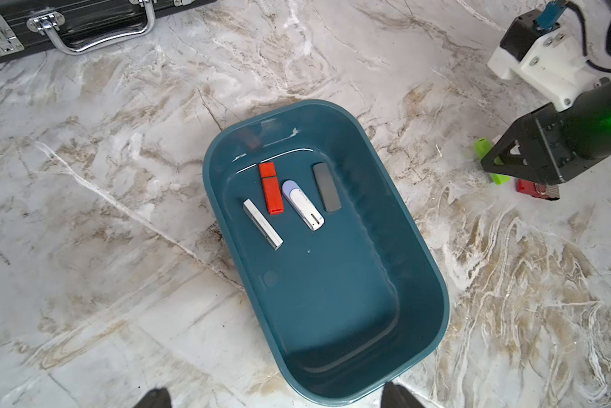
### The gripper needs to line up with the storage box seen at (340, 305); what side-to-side move does that take? Round it. Say it as you would aloud.
right six centimetres

### how much further forward from the gripper tips to the storage box seen at (340, 305)
Round it. Say it as you would aloud.
eighteen centimetres

